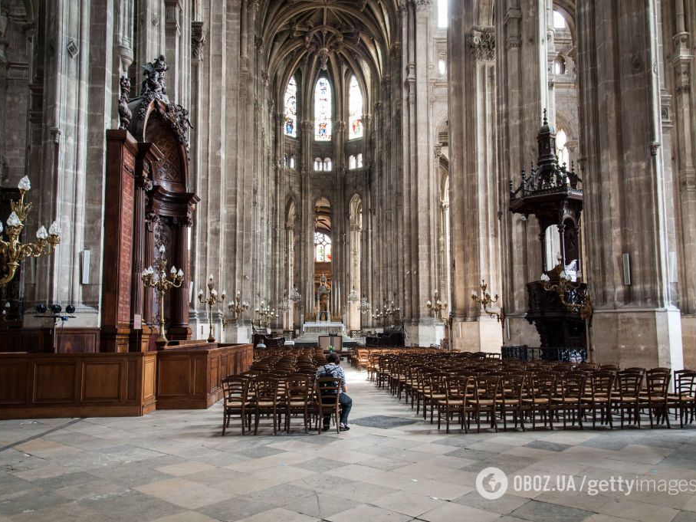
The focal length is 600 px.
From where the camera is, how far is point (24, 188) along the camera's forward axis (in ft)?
24.4

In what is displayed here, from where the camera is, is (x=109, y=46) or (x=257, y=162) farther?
(x=257, y=162)

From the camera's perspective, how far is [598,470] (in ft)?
20.4

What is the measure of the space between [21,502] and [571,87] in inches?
1452

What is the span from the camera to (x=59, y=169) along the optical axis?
37.8 ft

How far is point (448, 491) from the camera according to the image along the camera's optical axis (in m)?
5.45

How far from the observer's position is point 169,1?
789 inches

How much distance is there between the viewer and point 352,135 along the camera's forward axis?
63112 millimetres

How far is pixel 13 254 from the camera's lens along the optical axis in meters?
7.29

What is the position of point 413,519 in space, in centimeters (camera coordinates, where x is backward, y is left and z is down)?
(-467, -51, 202)

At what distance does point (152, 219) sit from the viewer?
53.2 ft

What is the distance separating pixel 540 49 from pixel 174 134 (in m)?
13.6

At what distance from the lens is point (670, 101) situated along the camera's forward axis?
21.3m

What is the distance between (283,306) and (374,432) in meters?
48.6

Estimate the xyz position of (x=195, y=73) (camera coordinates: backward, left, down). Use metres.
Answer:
(-24.38, 6.26, -7.72)

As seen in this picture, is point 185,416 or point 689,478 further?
point 185,416

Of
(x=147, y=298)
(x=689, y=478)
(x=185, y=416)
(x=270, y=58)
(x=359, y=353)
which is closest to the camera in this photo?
(x=689, y=478)

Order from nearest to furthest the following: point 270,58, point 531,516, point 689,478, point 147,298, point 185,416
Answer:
point 531,516
point 689,478
point 185,416
point 147,298
point 270,58

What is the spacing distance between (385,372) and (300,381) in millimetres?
7852

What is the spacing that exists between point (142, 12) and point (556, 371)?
15230 mm

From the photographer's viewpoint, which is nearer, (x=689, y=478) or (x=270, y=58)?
(x=689, y=478)

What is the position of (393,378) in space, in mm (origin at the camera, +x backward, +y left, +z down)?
(-14591, -1115, 2871)

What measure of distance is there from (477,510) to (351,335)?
52395mm
